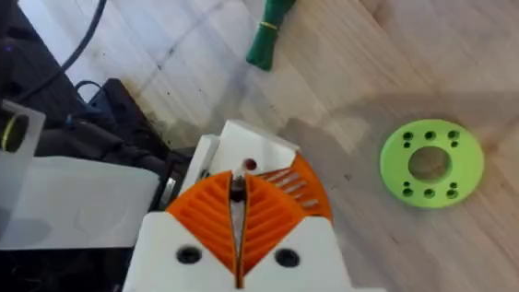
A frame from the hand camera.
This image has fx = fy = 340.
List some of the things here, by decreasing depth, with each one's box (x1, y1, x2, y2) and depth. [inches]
- dark green bundle: [246, 0, 296, 71]; 14.8 in
- green plastic ring: [380, 119, 484, 208]; 12.6 in

